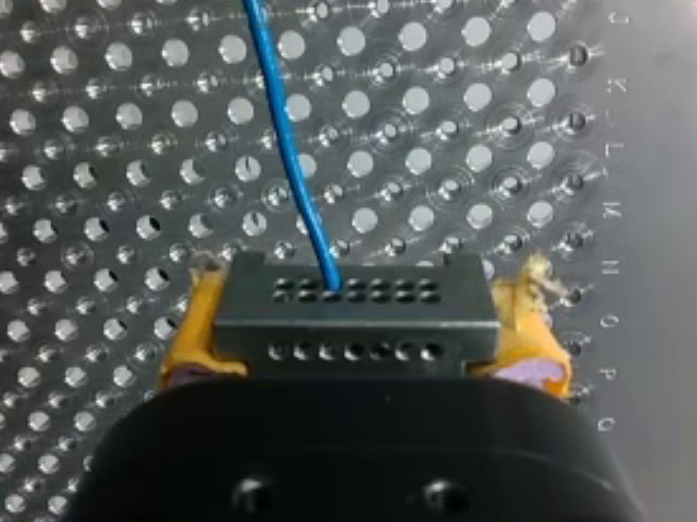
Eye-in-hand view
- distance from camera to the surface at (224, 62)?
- approx. 25.6 cm
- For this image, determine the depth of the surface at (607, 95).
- approx. 24.2 cm
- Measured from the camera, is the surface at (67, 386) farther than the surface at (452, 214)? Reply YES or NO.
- YES
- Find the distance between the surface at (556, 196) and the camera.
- approx. 25.4 cm
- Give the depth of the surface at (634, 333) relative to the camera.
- approx. 26.5 cm
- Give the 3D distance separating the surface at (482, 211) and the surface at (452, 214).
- approx. 1.0 cm
